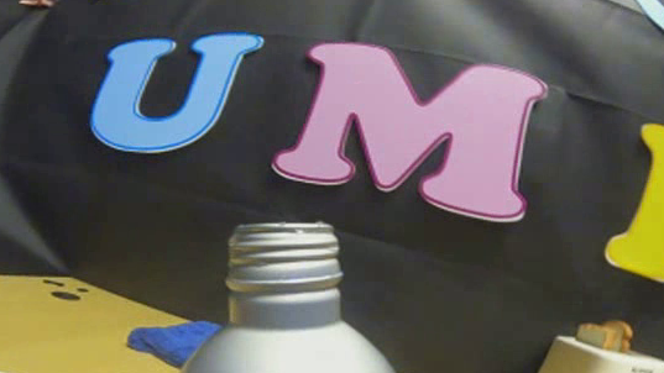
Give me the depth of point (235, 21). approximately 0.651 m
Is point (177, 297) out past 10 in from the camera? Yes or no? yes
